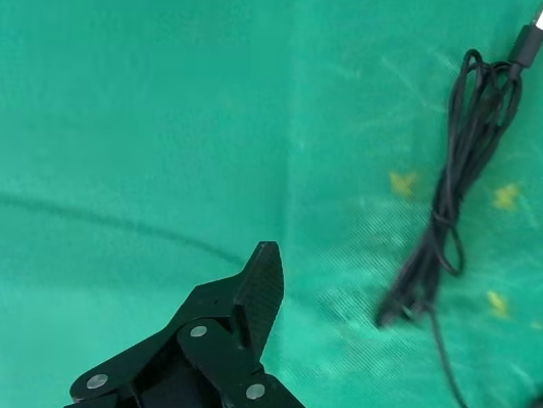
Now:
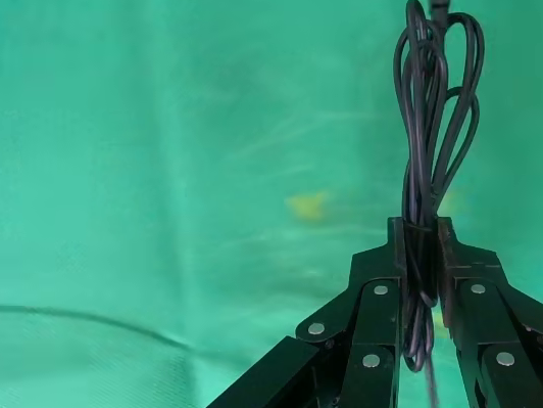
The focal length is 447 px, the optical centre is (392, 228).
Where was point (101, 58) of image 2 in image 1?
[252, 19]
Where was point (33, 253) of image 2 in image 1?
[162, 179]
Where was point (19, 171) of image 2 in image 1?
[165, 105]
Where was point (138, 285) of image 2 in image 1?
[246, 224]
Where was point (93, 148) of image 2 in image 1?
[230, 97]
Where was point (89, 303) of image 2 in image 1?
[202, 231]
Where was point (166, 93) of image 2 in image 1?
[302, 61]
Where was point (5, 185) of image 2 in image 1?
[150, 115]
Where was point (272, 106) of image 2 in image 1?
[389, 90]
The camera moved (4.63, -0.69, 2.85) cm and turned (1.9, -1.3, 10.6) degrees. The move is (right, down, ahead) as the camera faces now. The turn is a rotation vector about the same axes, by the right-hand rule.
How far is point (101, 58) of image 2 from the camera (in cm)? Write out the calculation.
Match in image 1: (252, 19)
Lens distortion: small
Without the rotation = (252, 19) rotated by (-1.9, 1.3, -10.6) degrees = (231, 66)
Disparity in x = 231 - 101 = 130 px
Pixels from centre = 231 - 392 = -161 px
Depth = (focal length * move right - pixels from centre * move ahead) / disparity = (447 * 4.63 - (-161) * 2.85) / 130 = (2069.61 - (-458.85)) / 130 = 2528.46 / 130 = 19.4 cm
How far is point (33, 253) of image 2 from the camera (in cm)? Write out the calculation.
Match in image 1: (162, 179)
Lens distortion: too large to triangulate
Estimated depth: about 19.1 cm
